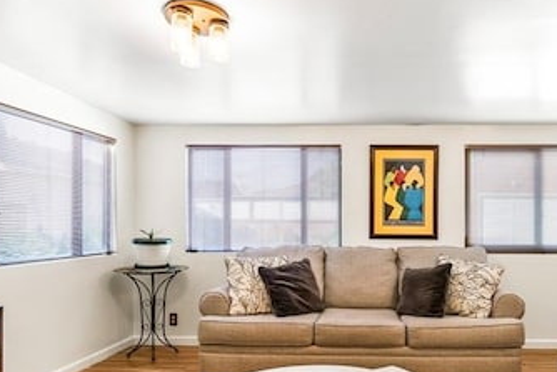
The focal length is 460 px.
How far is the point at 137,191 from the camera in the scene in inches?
186

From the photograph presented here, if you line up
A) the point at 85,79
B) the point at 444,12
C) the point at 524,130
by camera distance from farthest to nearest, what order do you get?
1. the point at 524,130
2. the point at 85,79
3. the point at 444,12

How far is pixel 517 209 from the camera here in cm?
405

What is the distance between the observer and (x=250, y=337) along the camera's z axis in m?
3.28

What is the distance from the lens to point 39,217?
3.57 meters

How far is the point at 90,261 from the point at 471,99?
3266 mm

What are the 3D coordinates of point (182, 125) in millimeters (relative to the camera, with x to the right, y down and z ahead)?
(-866, -541, 4703)

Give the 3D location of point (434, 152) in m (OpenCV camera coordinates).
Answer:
(1.47, -0.31, 4.23)

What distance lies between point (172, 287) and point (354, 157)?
2.11m

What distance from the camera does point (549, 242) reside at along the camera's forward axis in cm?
396

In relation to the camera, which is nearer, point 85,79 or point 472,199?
point 85,79

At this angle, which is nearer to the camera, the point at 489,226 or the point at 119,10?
the point at 119,10

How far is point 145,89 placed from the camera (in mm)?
3581

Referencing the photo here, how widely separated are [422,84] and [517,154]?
1646 millimetres

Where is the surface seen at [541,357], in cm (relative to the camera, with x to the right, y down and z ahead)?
(228, 149, 360)

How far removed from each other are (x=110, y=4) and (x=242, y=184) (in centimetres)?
246

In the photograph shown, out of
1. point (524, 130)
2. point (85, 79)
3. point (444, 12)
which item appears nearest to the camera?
point (444, 12)

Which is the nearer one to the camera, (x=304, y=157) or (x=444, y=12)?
(x=444, y=12)

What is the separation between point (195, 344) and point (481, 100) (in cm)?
330

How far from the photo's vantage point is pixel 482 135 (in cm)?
416

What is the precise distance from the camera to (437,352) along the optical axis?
3067 millimetres

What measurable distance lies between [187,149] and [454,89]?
2.58m

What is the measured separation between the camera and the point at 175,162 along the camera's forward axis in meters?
4.69
